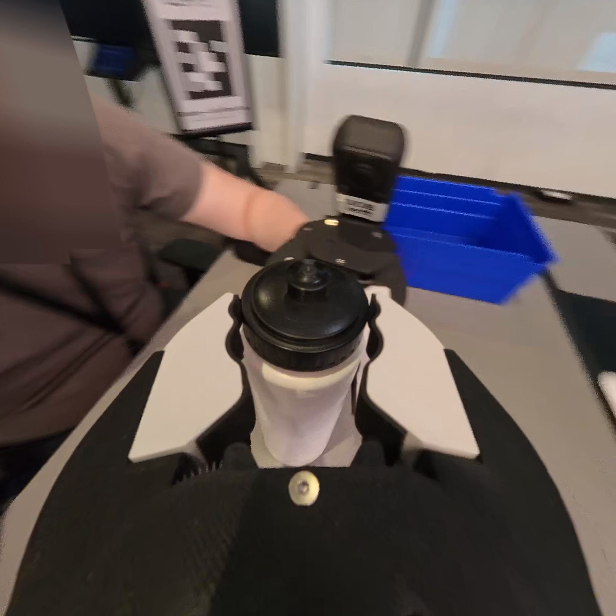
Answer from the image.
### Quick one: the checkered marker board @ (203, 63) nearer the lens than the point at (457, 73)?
Yes

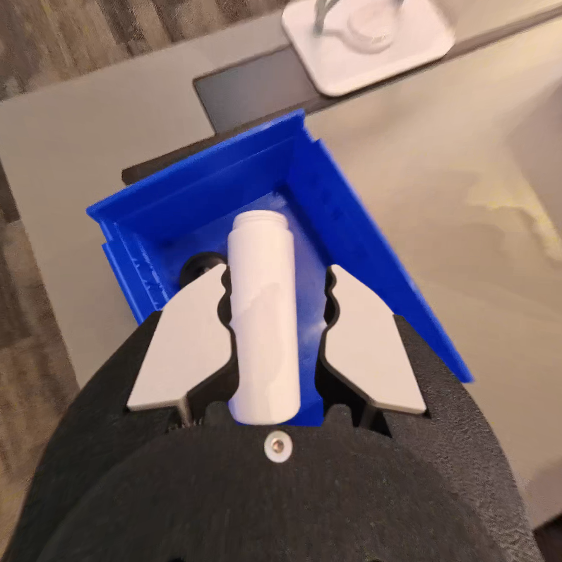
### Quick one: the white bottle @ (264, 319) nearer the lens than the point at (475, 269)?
Yes

